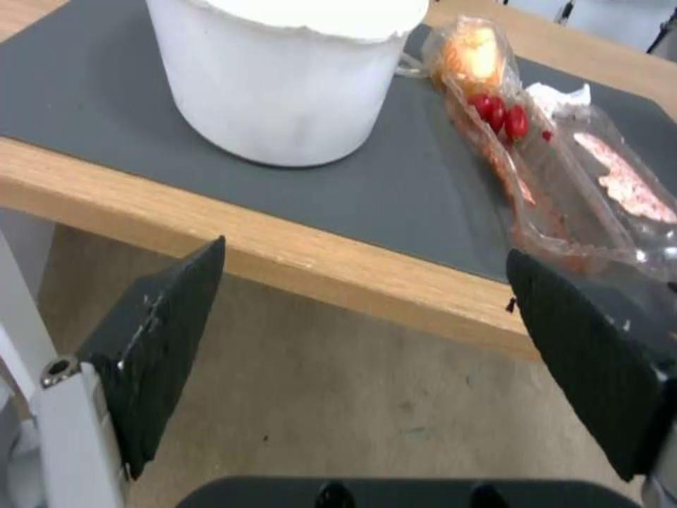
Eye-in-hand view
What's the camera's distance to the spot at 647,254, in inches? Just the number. 10.8
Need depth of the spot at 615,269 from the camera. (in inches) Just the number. 10.6
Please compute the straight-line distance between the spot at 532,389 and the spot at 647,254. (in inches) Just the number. 38.9
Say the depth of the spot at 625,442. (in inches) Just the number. 2.9
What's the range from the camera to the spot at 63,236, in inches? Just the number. 41.6
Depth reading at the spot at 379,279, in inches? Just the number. 9.0
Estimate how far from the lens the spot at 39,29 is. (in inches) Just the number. 11.7
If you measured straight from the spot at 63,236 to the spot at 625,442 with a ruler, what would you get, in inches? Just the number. 53.0
